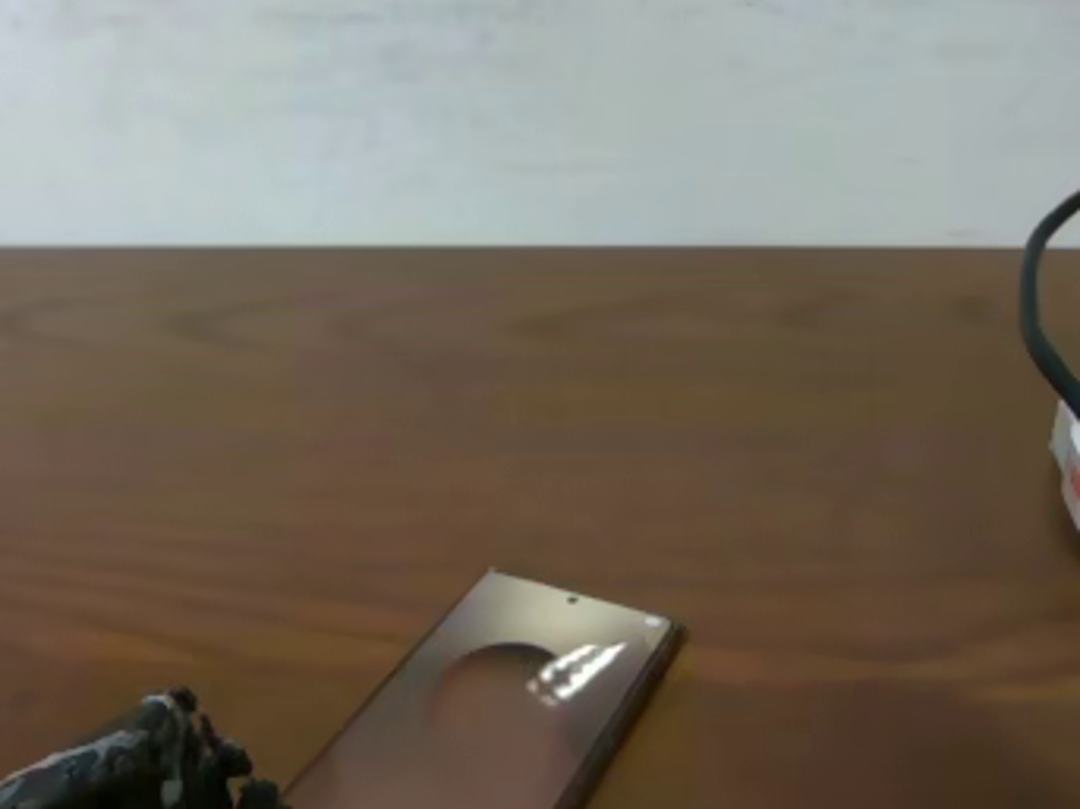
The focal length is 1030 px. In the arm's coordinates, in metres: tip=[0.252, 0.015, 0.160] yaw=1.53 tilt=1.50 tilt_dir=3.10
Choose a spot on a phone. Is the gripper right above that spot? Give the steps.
Phone: at (439, 794)
Where the gripper would land: below the picture
Offset right in the picture ≈ -0.070 m
Offset up in the picture ≈ 0.124 m
Picture right, in the arm's axes = (cos(yaw), sin(yaw)) = (cos(1.53), sin(1.53)) = (0.041, 0.999)
Picture up, in the arm's axes = (-sin(yaw), cos(yaw)) = (-0.999, 0.041)
Move = offset right × picture right + offset up × picture up = -0.070 × (0.041, 0.999) + 0.124 × (-0.999, 0.041) = (-0.127, -0.065) m
New position = tip + move = (0.252, 0.015) + (-0.127, -0.065) = (0.125, -0.050) m
Length of the move = √((-0.127)² + (-0.065)²) = 0.143 m
Lined up (within 0.02 m)? 0.143 ≥ 0.02, so no
